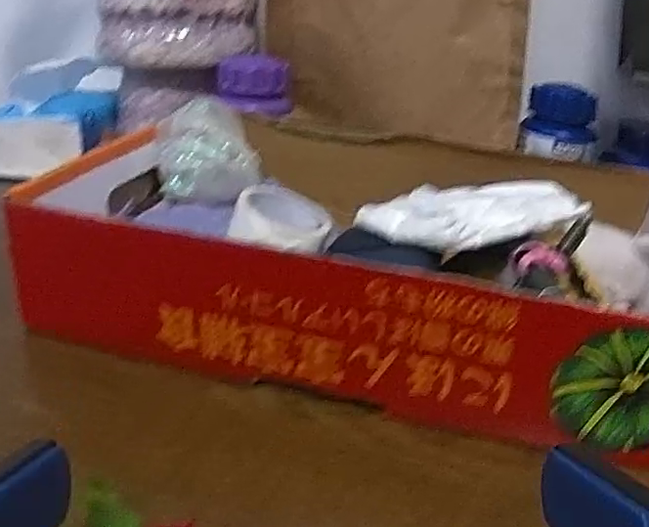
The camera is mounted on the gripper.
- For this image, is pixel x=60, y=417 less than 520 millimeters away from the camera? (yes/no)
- yes
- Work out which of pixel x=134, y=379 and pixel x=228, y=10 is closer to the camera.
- pixel x=134, y=379
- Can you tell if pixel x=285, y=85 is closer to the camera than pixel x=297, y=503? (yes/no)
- no
